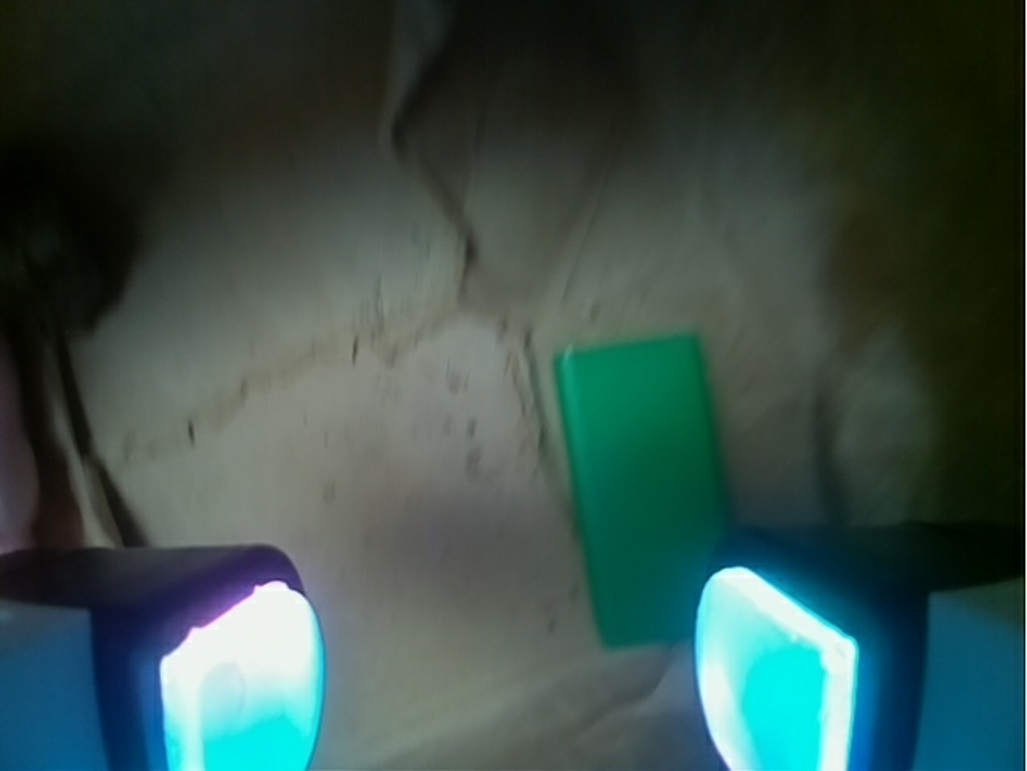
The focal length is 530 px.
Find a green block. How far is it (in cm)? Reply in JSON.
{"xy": [639, 426], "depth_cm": 11.7}
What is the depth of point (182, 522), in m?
0.130
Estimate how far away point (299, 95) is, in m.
0.126
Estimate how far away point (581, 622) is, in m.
0.128
